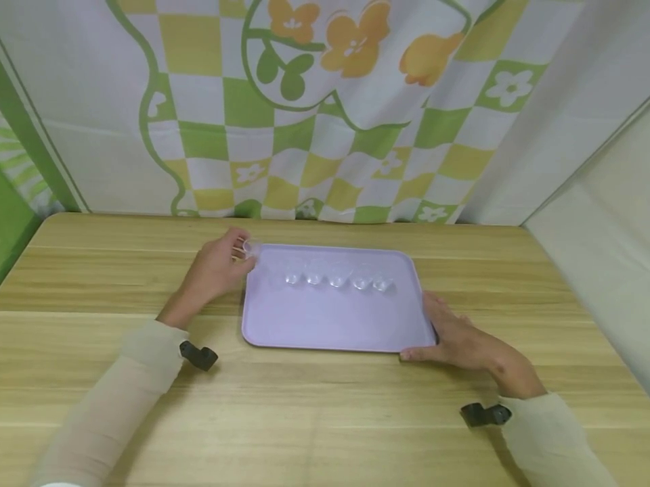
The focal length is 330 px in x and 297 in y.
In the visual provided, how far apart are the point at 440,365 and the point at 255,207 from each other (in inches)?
17.90

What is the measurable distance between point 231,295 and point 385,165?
0.368 metres

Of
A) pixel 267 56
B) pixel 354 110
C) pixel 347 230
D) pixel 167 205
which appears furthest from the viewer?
pixel 347 230

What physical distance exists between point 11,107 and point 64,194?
0.192 m

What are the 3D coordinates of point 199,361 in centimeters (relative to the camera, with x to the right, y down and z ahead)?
(-16.4, 17.2, 41.0)

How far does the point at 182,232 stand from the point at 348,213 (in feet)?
1.095

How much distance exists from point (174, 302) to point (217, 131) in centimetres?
28.3

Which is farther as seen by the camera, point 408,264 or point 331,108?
point 408,264

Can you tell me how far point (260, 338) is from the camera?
49.2cm

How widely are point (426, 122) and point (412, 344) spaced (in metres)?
0.386

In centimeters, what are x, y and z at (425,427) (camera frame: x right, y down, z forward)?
(13.0, 26.9, 45.4)

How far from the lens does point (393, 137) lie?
20.18 inches

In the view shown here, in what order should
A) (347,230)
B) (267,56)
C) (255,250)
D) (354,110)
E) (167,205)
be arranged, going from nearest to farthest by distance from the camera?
(267,56), (354,110), (255,250), (167,205), (347,230)

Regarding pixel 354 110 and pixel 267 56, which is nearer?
pixel 267 56

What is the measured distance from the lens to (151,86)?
41.5cm

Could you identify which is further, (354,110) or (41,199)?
(41,199)

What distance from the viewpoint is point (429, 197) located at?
67.2cm

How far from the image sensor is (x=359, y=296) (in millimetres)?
579

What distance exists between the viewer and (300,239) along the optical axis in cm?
64.5

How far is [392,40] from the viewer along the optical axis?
1.375 ft

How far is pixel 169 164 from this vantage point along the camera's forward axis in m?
0.509

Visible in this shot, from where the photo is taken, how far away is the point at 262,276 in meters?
0.565

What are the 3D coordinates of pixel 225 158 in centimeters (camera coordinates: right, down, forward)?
(-16.1, -15.2, 51.3)
